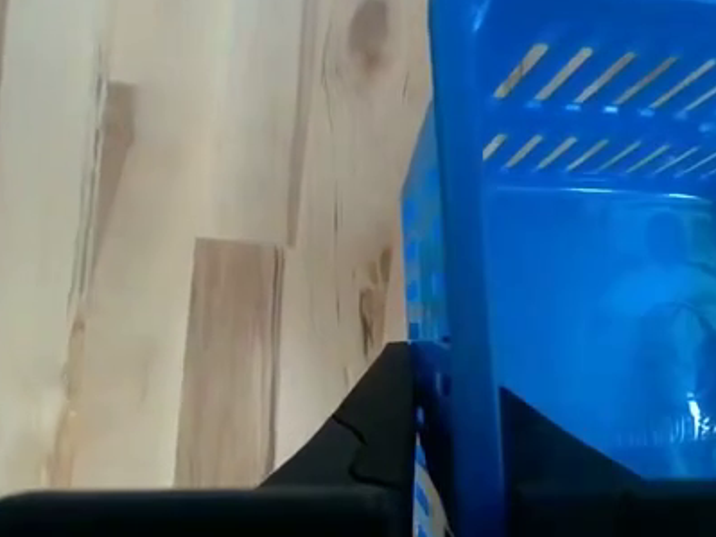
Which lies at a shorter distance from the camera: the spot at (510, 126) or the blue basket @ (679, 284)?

The spot at (510, 126).

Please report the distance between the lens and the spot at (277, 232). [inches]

10.3 inches.

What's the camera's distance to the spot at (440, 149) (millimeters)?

80 millimeters.

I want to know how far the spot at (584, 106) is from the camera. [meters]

0.137 meters.

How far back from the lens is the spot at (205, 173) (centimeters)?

25.7 centimeters.

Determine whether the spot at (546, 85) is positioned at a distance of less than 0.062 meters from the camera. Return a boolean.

False

